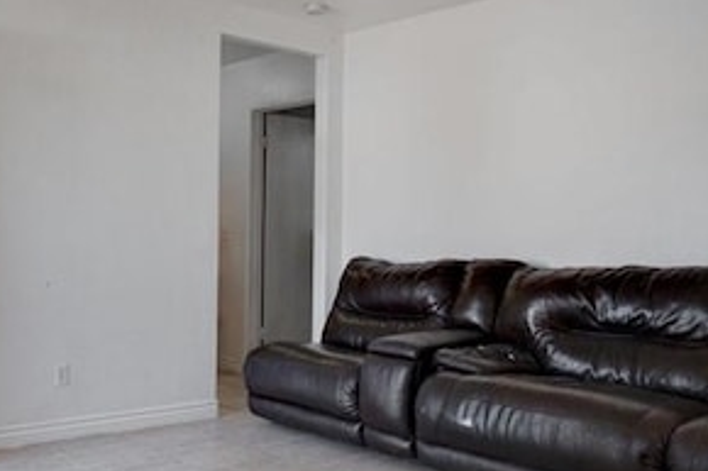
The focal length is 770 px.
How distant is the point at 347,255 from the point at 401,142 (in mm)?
849

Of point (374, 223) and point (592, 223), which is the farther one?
point (374, 223)

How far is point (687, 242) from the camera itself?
3.80 metres

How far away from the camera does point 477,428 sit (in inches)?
126

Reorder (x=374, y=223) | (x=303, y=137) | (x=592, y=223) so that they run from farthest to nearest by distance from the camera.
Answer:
(x=303, y=137) > (x=374, y=223) > (x=592, y=223)

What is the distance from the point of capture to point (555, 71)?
4228 mm

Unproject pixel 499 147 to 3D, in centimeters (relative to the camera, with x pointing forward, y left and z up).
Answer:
(446, -78, 49)

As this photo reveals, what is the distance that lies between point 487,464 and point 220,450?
131 centimetres

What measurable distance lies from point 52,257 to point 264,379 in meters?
1.29

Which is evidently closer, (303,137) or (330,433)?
(330,433)

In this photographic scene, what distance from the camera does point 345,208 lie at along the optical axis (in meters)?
5.24

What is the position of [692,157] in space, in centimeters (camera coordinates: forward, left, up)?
(377, -151, 36)

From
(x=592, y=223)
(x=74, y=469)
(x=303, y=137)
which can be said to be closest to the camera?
(x=74, y=469)

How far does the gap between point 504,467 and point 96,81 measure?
8.86 feet

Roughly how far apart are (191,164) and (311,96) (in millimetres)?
1559

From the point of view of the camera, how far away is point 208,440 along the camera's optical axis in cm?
394

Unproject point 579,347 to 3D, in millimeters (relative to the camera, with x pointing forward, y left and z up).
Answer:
(3608, -973, -494)

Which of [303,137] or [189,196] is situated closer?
[189,196]

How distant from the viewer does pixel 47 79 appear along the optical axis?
12.2 feet

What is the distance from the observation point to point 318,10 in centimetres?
469

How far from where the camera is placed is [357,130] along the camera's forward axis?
203 inches

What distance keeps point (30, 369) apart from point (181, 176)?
1355 millimetres

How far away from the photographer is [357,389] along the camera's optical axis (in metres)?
3.71
